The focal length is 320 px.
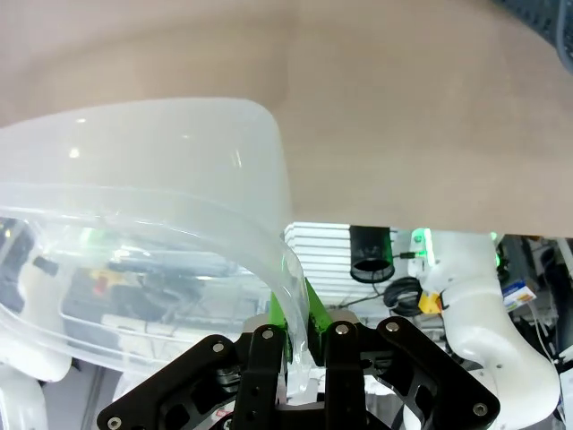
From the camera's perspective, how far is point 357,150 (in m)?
0.316

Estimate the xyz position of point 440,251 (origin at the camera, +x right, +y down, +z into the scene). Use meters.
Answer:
(0.269, 0.052, 0.525)

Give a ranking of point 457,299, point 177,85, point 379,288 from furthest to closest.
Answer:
point 379,288 → point 457,299 → point 177,85

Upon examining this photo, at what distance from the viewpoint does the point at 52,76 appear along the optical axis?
0.864ft

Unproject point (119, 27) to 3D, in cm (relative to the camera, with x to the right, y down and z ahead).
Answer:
(-15.2, -17.5, 22.9)

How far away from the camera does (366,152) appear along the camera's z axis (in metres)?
0.317

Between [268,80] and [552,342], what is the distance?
2075 mm

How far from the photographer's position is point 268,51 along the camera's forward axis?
0.812ft

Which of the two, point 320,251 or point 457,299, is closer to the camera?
point 457,299

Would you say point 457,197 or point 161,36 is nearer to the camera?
point 161,36

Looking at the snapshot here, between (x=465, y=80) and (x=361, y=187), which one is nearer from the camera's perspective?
(x=465, y=80)

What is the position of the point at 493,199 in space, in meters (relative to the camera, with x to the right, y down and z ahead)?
(0.252, -0.027, 0.342)

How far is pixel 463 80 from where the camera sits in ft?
0.794

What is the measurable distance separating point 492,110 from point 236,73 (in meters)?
0.244

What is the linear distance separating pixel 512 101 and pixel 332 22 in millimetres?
188

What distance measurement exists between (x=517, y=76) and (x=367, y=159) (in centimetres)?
17.7

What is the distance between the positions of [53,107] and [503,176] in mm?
529

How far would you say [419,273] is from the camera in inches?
25.76

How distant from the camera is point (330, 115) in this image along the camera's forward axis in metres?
0.289

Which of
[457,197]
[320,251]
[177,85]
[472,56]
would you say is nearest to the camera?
[472,56]

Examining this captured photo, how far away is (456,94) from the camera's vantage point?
25.4 cm

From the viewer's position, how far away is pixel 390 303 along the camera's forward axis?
0.800 m

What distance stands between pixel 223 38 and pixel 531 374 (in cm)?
56.0
